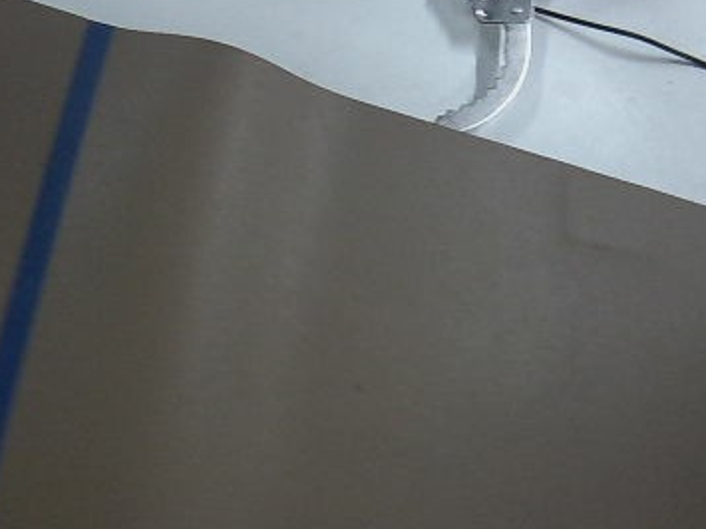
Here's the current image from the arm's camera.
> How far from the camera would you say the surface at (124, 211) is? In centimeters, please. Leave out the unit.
34.9
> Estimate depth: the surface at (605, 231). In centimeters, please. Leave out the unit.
40.2
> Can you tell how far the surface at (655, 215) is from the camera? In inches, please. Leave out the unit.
16.2
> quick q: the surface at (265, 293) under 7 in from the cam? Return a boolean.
False
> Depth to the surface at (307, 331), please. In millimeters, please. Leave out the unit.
353
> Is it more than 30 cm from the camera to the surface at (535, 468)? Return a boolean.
True
